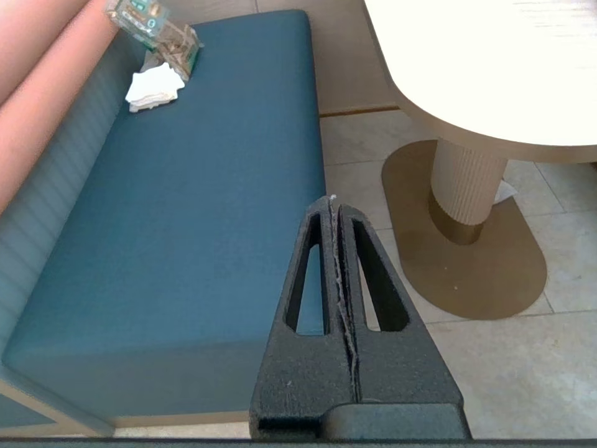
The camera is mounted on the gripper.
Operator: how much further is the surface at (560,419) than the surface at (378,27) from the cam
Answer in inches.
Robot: I'd say 13.1 inches.
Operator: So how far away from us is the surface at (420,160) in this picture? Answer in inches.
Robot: Depth: 57.4 inches.
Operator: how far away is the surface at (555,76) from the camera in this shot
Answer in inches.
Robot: 16.5 inches.
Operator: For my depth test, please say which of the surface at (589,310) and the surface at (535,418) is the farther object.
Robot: The more distant is the surface at (589,310).
